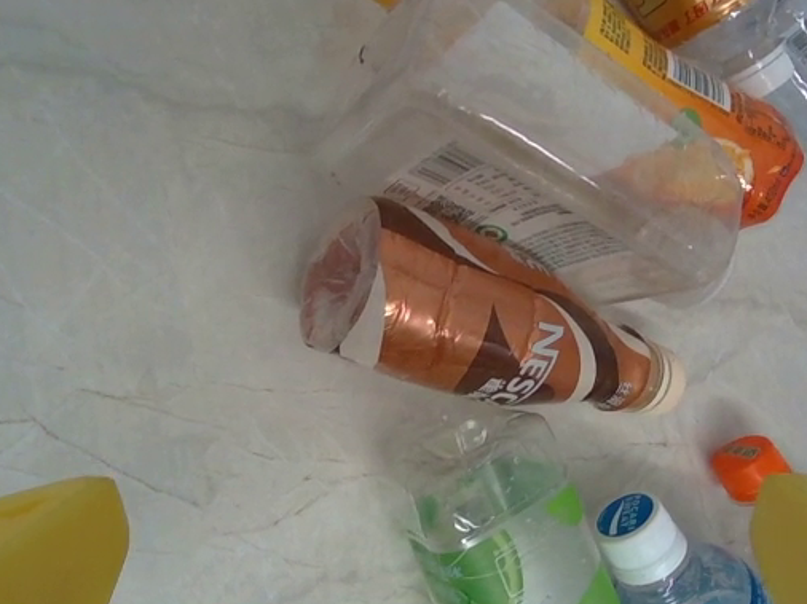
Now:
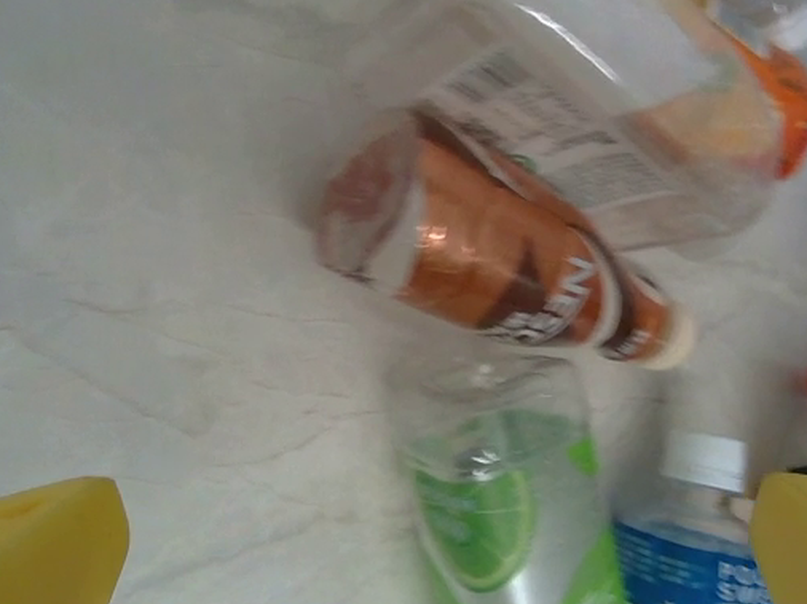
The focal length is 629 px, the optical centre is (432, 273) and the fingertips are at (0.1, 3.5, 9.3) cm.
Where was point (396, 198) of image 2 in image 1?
[364, 283]
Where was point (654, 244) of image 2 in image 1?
[636, 297]
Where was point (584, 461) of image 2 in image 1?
[566, 513]
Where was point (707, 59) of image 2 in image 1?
[659, 124]
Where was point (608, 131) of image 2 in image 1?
[561, 203]
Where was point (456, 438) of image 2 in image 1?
[438, 504]
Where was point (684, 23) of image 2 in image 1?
[634, 92]
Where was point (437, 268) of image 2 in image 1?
[404, 346]
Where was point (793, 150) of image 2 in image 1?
[768, 194]
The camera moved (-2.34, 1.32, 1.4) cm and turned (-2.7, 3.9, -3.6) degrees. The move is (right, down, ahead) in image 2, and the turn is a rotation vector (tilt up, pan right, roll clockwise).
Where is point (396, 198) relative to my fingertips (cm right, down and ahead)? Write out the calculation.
Match in image 1: (364, 283)
Lens distortion: small
With the camera's turn undone = (364, 283) rotated by (2.7, -3.9, 3.6) degrees = (321, 248)
Parallax in x = 321 - 396 = -75 px
Pixels from centre = 321 - 432 = -111 px
Depth = (focal length * move right - pixels from centre * move ahead) / parallax = (629 * (-2.34) - (-111) * 1.4) / (-75) = (-1471.86 - (-155.4)) / (-75) = -1316.46 / (-75) = 17.6 cm
Right of the camera = (x - centre x) * depth / focal length = (396 - 432) * 17.6 / 629 = -1.0 cm
Down from the camera = (y - centre y) * depth / focal length = (198 - 273) * 17.6 / 629 = -2.1 cm
From the fingertips = (right, down, depth) - fingertips = (-1.0, -2.1, 17.6) - (0.1, 3.5, 9.3) = (-1.1, -5.6, 8.3) cm
If I closed now, would that point be between the fingertips? no
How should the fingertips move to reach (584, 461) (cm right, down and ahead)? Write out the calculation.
Match in image 1: (566, 513)
Lens distortion: small
With the camera's turn undone = (566, 513) rotated by (2.7, -3.9, 3.6) degrees = (506, 484)
Parallax in x = 506 - 584 = -78 px
Pixels from centre = 506 - 432 = 74 px
Depth = (focal length * move right - pixels from centre * move ahead) / parallax = (629 * (-2.34) - 74 * 1.4) / (-78) = (-1471.86 - 103.6) / (-78) = -1575.46 / (-78) = 20.2 cm
Right of the camera = (x - centre x) * depth / focal length = (584 - 432) * 20.2 / 629 = 4.9 cm
Down from the camera = (y - centre y) * depth / focal length = (461 - 273) * 20.2 / 629 = 6.0 cm
From the fingertips = (right, down, depth) - fingertips = (4.9, 6.0, 20.2) - (0.1, 3.5, 9.3) = (4.8, 2.5, 10.9) cm
If I closed now, would that point be between the fingertips? no
